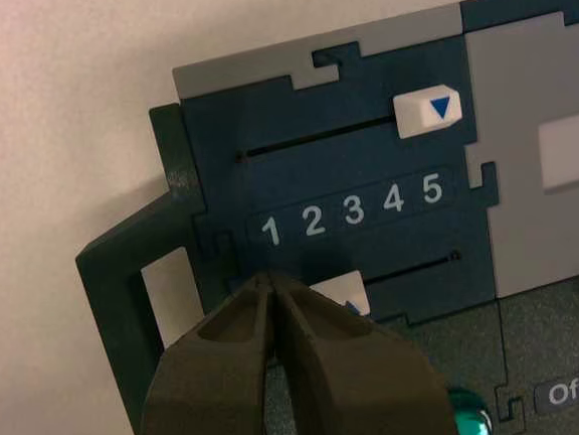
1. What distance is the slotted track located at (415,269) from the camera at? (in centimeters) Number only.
16.6
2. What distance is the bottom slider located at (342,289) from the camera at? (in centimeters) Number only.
15.5
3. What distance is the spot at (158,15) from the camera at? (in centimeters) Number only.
20.7
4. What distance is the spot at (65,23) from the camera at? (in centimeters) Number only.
19.8
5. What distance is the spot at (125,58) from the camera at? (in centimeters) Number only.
20.7
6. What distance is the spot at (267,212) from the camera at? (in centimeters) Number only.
14.9
